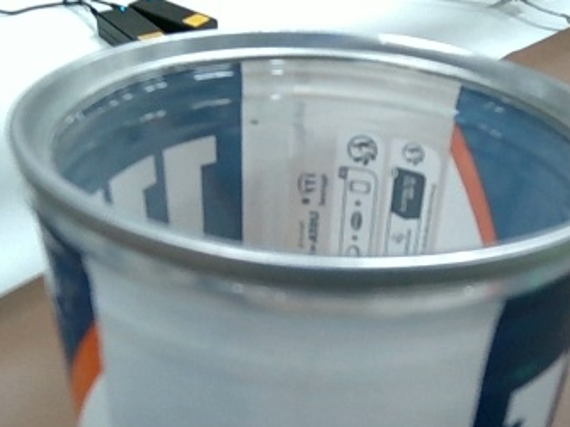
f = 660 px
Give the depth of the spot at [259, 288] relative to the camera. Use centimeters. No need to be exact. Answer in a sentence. Relative to the camera, the spot at [259, 288] sits at a depth of 7 cm.
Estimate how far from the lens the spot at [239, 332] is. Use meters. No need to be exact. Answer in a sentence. Looking through the camera, the spot at [239, 332] is about 0.07 m away.
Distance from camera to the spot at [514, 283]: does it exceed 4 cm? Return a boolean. True
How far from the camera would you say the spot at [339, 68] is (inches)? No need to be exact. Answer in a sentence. The estimated depth of the spot at [339, 68] from the camera is 5 in.
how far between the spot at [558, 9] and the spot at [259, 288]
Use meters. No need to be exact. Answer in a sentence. Between the spot at [558, 9] and the spot at [259, 288], the distance is 1.12 m.
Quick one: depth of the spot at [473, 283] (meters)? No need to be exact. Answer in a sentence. From the viewpoint of this photo, the spot at [473, 283] is 0.07 m away.
